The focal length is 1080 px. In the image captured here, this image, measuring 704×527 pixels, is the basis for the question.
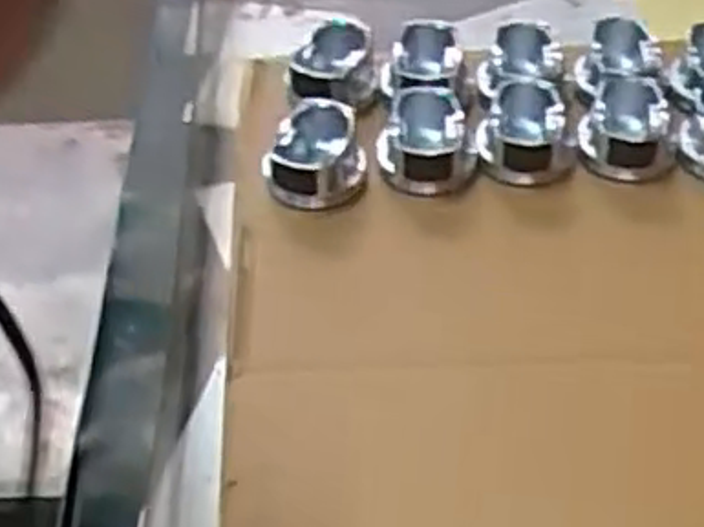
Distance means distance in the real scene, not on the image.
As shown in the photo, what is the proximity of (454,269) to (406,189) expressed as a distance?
7.9 cm

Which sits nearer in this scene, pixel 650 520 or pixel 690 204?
pixel 650 520

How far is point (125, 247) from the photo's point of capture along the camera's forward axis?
2.473 feet

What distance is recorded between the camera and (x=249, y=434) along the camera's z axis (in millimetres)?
673

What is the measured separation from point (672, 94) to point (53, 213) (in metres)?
1.262

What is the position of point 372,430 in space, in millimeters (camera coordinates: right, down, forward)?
(13, 105, 674)

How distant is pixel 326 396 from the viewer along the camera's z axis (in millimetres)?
675

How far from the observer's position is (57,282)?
1.737 m

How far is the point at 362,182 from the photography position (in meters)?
0.777

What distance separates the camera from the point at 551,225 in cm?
75.3

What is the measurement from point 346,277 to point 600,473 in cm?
21.0

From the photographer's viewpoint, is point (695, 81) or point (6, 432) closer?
point (695, 81)

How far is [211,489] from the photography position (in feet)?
2.048

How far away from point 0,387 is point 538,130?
101.5 centimetres

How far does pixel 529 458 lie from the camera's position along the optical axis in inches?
26.05

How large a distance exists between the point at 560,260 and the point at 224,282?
0.753 ft

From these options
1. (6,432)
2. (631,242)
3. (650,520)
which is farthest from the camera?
(6,432)

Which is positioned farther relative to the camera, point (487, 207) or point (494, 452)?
point (487, 207)

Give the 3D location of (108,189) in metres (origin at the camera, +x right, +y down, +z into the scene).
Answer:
(-0.407, -0.122, 1.863)

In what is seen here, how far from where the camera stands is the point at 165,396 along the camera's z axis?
67.4 centimetres

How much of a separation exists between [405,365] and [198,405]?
5.12 inches

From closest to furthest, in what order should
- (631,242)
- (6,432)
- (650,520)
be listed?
(650,520), (631,242), (6,432)

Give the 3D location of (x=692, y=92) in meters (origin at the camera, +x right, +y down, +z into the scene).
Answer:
(0.247, -0.124, 0.791)
